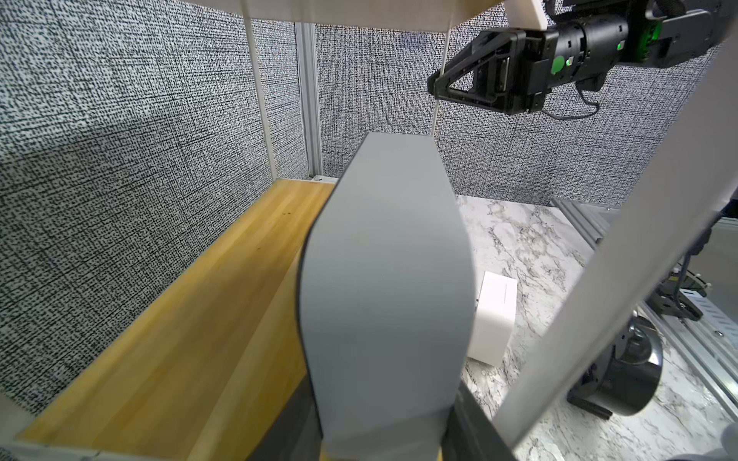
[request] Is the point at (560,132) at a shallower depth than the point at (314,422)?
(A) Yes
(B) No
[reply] (B)
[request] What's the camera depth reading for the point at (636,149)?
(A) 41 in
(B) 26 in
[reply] (B)
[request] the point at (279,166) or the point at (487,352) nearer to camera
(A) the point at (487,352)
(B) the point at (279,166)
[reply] (A)
